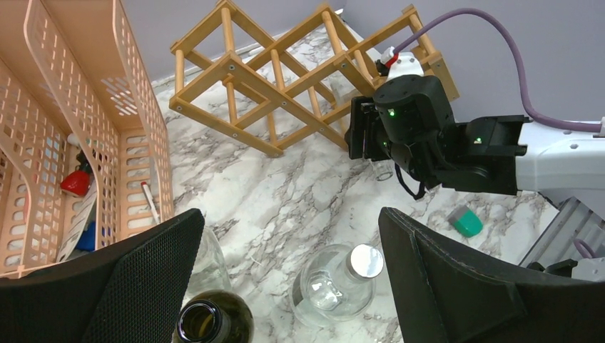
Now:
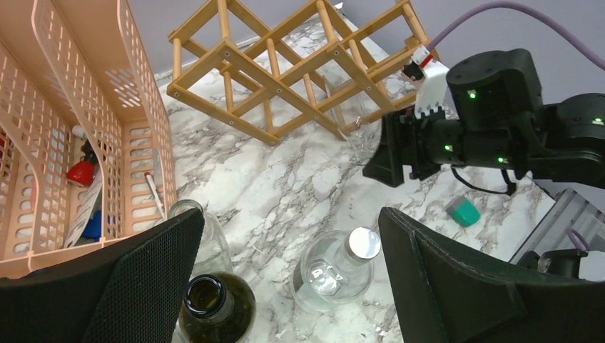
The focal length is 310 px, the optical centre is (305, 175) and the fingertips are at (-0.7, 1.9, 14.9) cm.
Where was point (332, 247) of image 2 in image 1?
[333, 261]
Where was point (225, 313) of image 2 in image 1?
[222, 336]
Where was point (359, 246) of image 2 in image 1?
[360, 265]
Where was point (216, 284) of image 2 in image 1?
[210, 310]
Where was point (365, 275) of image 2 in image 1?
[367, 290]
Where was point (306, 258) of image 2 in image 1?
[306, 272]
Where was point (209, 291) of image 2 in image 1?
[203, 318]
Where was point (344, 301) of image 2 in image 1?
[345, 318]
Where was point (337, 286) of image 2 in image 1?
[337, 300]
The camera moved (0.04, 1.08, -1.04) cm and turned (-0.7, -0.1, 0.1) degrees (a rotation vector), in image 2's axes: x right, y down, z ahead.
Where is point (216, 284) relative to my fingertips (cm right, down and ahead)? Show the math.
Match in image 1: (210, 310)
Lens distortion: small
Without the rotation = (210, 310) rotated by (0.7, 0.1, -0.1) degrees = (211, 306)
Parallax in y = 306 - 284 = 22 px
Pixels from centre = 306 - 175 = 131 px
Depth = (focal length * move down - pixels from centre * move ahead) / parallax = (310 * 1.08 - 131 * (-1.04)) / 22 = (334.8 - (-136.24)) / 22 = 471.04 / 22 = 21.4 cm
Right of the camera = (x - centre x) * depth / focal length = (216 - 305) * 21.4 / 310 = -6.1 cm
Down from the camera = (y - centre y) * depth / focal length = (284 - 175) * 21.4 / 310 = 7.5 cm
Offset = (right, down, depth) - fingertips = (-6.1, 7.5, 21.4) - (-0.7, 1.9, 14.9) = (-5.4, 5.6, 6.5) cm
If I closed now, would that point be between the fingertips? no
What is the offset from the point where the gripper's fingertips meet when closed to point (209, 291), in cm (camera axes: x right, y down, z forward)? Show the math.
Match in image 1: (203, 318)
Lens distortion: small
Without the rotation = (203, 318) rotated by (0.7, 0.1, -0.1) degrees = (204, 314)
Parallax in y = 314 - 291 = 23 px
Pixels from centre = 314 - 175 = 139 px
Depth = (focal length * move down - pixels from centre * move ahead) / parallax = (310 * 1.08 - 139 * (-1.04)) / 23 = (334.8 - (-144.56)) / 23 = 479.36 / 23 = 20.8 cm
Right of the camera = (x - centre x) * depth / focal length = (209 - 305) * 20.8 / 310 = -6.4 cm
Down from the camera = (y - centre y) * depth / focal length = (291 - 175) * 20.8 / 310 = 7.8 cm
Offset = (right, down, depth) - fingertips = (-6.4, 7.8, 20.8) - (-0.7, 1.9, 14.9) = (-5.7, 5.9, 5.9) cm
If I closed now, would that point be between the fingertips? no
